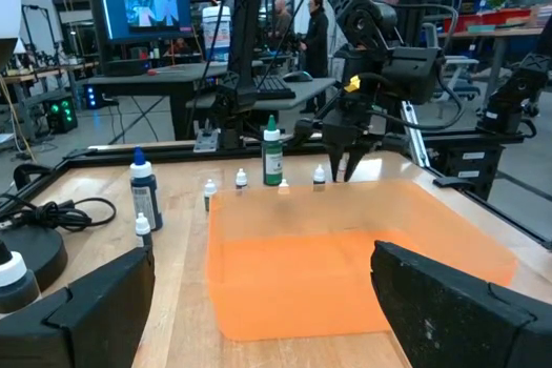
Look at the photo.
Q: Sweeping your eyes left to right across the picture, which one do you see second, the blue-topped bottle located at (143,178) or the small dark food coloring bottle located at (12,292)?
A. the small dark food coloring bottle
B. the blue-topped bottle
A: B. the blue-topped bottle
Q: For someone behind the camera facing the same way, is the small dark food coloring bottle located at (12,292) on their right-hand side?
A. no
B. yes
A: A. no
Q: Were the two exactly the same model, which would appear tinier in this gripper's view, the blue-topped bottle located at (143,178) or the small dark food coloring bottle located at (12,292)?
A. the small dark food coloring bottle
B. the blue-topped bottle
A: B. the blue-topped bottle
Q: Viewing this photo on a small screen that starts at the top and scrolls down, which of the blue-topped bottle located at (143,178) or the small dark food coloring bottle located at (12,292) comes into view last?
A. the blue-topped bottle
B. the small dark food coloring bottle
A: B. the small dark food coloring bottle
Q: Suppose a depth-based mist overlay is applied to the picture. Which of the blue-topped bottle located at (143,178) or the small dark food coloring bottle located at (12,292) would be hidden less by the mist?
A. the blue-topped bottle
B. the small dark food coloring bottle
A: B. the small dark food coloring bottle
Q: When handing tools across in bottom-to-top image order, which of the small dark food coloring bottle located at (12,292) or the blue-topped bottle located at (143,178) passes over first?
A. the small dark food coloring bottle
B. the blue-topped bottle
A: A. the small dark food coloring bottle
